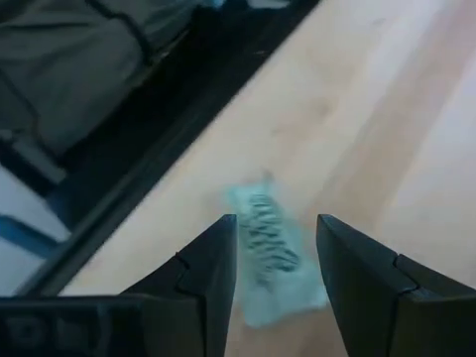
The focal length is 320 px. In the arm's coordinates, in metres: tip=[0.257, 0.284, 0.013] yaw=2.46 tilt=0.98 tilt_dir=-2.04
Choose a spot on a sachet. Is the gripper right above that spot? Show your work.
Sachet: at (273, 260)
Where the gripper would land: (292, 249)
Gap right in the image ≈ -0.008 m
Gap up in the image ≈ -0.004 m
Image right, in the arm's axes = (cos(yaw), sin(yaw)) = (cos(2.46), sin(2.46)) = (-0.777, 0.630)
Image up, in the arm's axes = (-sin(yaw), cos(yaw)) = (-0.630, -0.777)
Move = gap right × image right + gap up × image up = -0.008 × (-0.777, 0.630) + (-0.004) × (-0.630, -0.777) = (0.009, -0.002) m
Goal = tip + move = (0.257, 0.284) + (0.009, -0.002) = (0.266, 0.282) m
Distance to move = √(0.009² + (-0.002)²) = 0.009 m
Lined up (within 0.02 m)? 0.009 < 0.02, so yes
